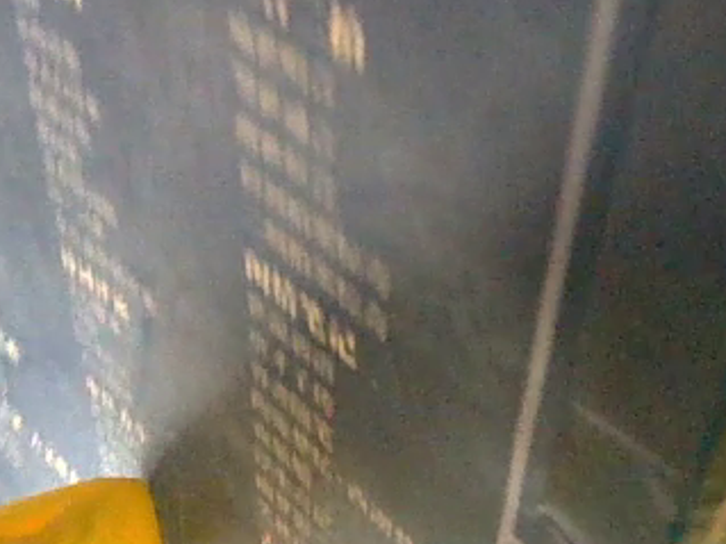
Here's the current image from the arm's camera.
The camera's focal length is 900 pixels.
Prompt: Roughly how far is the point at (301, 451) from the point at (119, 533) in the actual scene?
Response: 1.0in

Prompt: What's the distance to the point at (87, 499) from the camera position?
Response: 3.5in

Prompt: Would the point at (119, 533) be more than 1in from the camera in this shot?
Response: Yes

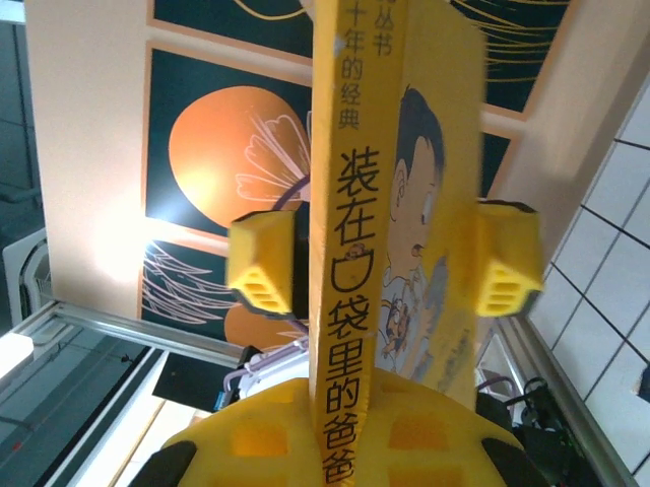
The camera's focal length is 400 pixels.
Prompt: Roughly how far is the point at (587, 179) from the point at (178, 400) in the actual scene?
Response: 38.2in

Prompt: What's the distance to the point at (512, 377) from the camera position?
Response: 26.5in

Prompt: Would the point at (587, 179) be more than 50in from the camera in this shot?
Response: No

